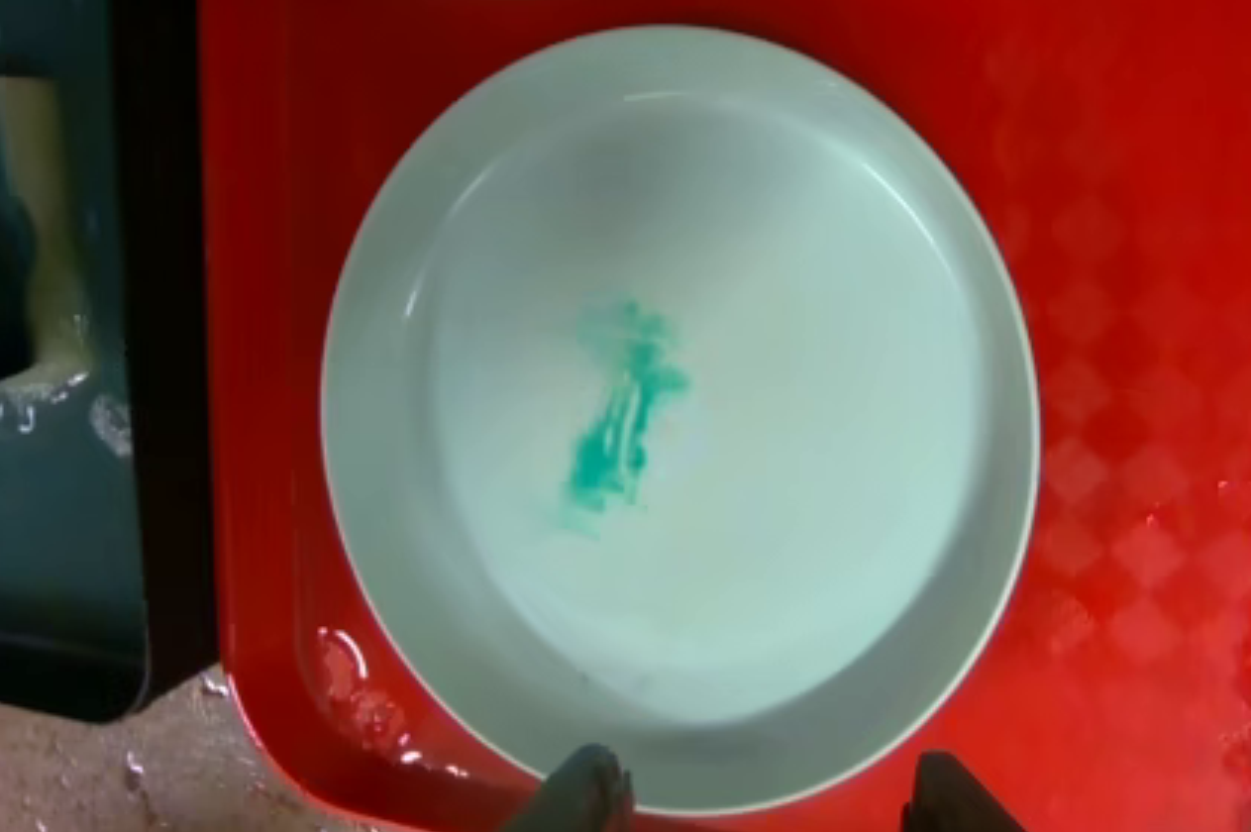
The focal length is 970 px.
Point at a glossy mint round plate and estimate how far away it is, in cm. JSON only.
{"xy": [708, 236], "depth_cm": 23.8}
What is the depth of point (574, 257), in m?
0.25
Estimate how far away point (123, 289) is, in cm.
25.6
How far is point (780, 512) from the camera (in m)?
0.24
